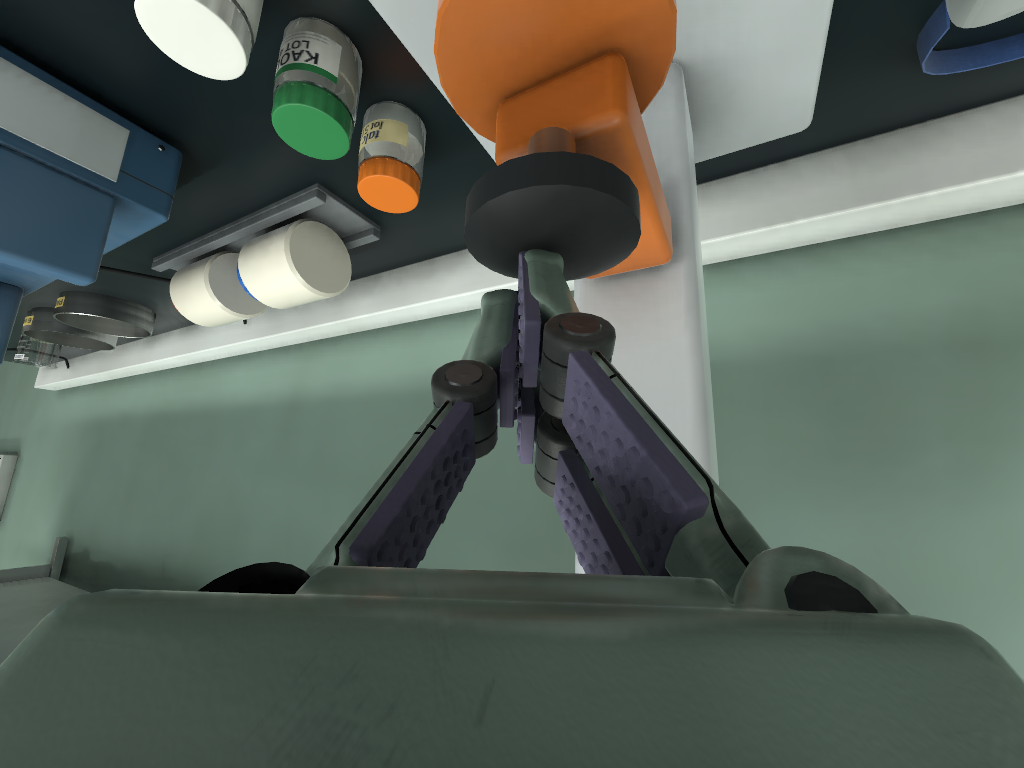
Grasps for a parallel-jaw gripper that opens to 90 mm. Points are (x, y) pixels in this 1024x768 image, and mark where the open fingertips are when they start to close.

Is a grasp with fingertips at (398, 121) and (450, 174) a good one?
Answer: No

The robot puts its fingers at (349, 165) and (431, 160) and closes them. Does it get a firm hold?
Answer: Yes

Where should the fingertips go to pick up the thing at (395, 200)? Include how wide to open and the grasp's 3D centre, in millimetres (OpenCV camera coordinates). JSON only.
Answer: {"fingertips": [[347, 154], [431, 175]], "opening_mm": 76, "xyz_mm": [-113, -203, 392]}

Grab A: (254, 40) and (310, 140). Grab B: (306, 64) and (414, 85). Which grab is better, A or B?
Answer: A

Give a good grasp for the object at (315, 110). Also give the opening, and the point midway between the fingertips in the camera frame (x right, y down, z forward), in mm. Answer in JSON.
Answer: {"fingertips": [[259, 74], [369, 121]], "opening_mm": 78, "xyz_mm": [-150, -219, 325]}

